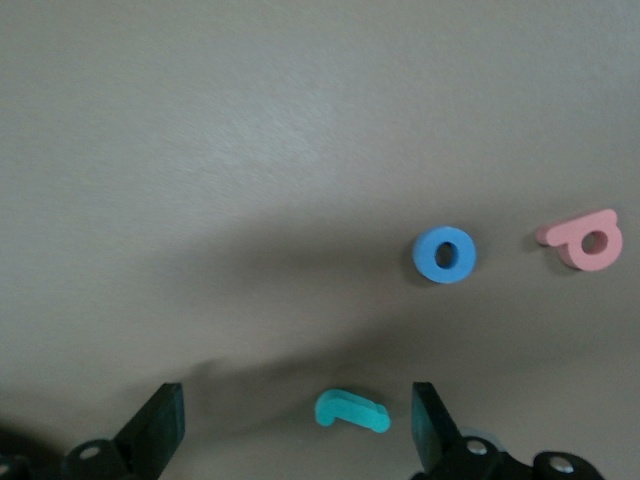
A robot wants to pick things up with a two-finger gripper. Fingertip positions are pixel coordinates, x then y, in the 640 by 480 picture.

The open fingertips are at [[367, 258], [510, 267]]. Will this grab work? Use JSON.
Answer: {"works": true}

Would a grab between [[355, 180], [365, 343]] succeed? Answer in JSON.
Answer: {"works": false, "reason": "misses"}

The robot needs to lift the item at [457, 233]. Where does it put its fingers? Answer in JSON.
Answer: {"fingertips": [[421, 301], [461, 203]]}

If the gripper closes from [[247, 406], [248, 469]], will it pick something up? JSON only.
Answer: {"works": false, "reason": "misses"}

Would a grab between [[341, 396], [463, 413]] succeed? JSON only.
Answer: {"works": false, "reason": "finger_hits_object"}

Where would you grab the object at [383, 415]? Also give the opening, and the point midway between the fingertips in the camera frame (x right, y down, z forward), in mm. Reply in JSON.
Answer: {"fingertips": [[267, 401], [432, 414]], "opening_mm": 76, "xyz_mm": [13, 74, 175]}

